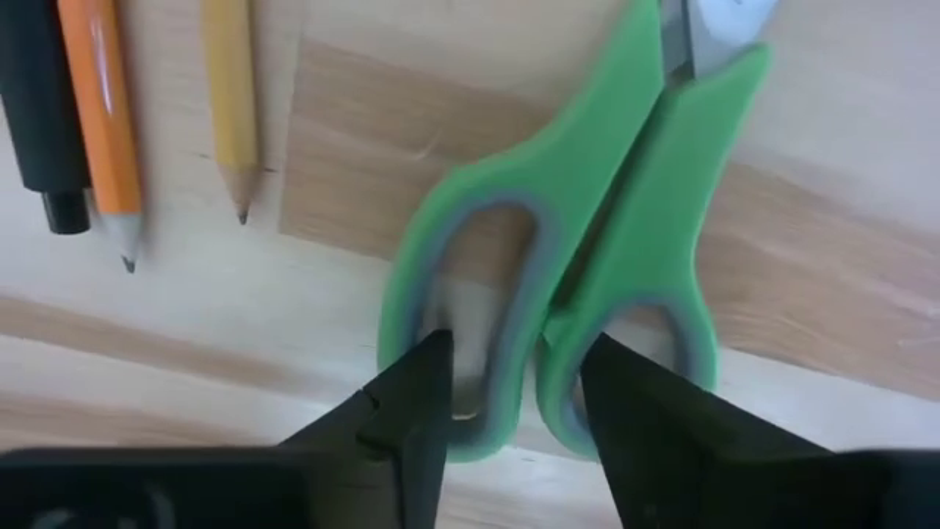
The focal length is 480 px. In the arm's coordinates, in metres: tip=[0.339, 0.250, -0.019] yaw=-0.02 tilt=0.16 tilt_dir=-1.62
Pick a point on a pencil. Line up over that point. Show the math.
Pencil: pixel (85, 38)
Going straight down, the gripper lands at: (517, 348)
Error right in the image: about -0.067 m
Error up in the image: about 0.065 m
Image right, in the arm's axes = (cos(yaw), sin(yaw)) = (cos(-0.02), sin(-0.02)) = (1.000, -0.020)
Image up, in the arm's axes = (-sin(yaw), cos(yaw)) = (0.020, 1.000)
Move = error right * image right + error up * image up = -0.067 * (1.000, -0.020) + 0.065 * (0.020, 1.000) = (-0.066, 0.066) m
New position = tip + move = (0.339, 0.250) + (-0.066, 0.066) = (0.273, 0.316) m
Length of the move = sqrt((-0.066)^2 + 0.066^2) = 0.093 m
Lined up to begin with (within 0.02 m)? 0.093 >= 0.02, so no
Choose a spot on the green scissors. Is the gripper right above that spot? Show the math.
Green scissors: pixel (641, 131)
Going straight down, the gripper lands at: (517, 348)
Error right in the image: about 0.016 m
Error up in the image: about 0.052 m
Image right, in the arm's axes = (cos(yaw), sin(yaw)) = (cos(-0.02), sin(-0.02)) = (1.000, -0.020)
Image up, in the arm's axes = (-sin(yaw), cos(yaw)) = (0.020, 1.000)
Move = error right * image right + error up * image up = 0.016 * (1.000, -0.020) + 0.052 * (0.020, 1.000) = (0.017, 0.052) m
New position = tip + move = (0.339, 0.250) + (0.017, 0.052) = (0.356, 0.302) m
Length of the move = sqrt(0.017^2 + 0.052^2) = 0.055 m
Lined up (within 0.02 m)? 0.055 >= 0.02, so no
